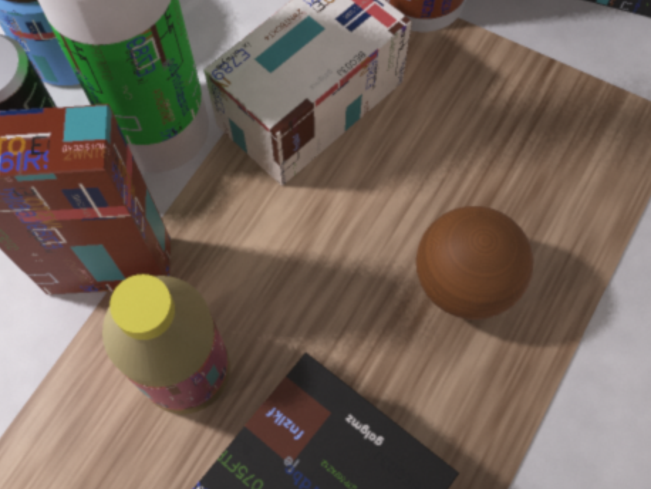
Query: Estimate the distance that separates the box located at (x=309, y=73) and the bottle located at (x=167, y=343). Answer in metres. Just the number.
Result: 0.210
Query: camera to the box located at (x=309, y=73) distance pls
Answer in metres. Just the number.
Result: 0.498
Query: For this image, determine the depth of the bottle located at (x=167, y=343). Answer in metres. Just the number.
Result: 0.385
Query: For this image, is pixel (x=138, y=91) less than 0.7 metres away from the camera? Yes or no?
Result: Yes.
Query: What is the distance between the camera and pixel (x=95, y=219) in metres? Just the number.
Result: 0.409
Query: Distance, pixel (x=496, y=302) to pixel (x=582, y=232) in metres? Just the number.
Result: 0.112
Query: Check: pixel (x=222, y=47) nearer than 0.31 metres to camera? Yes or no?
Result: No.
